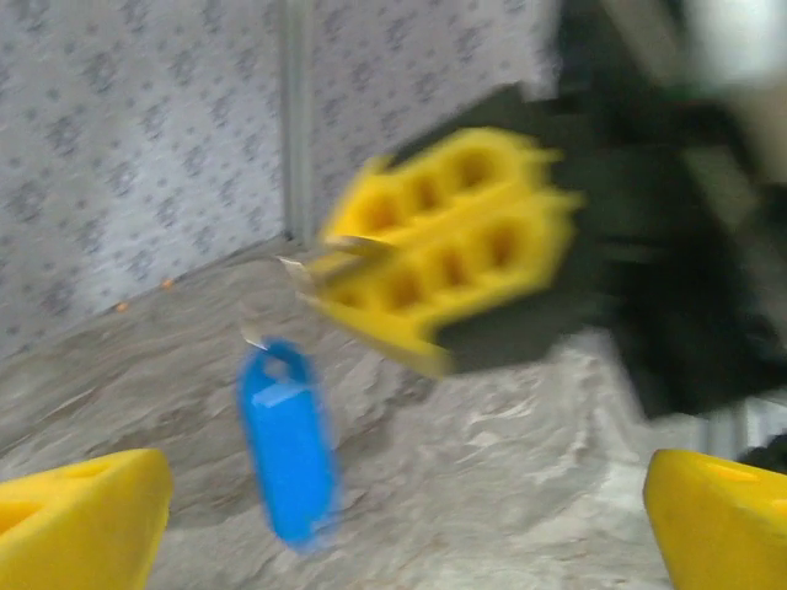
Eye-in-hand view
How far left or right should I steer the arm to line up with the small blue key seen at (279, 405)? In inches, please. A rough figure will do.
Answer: 1 inch to the left.
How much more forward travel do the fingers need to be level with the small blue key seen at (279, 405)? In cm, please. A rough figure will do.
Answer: 1 centimetre.
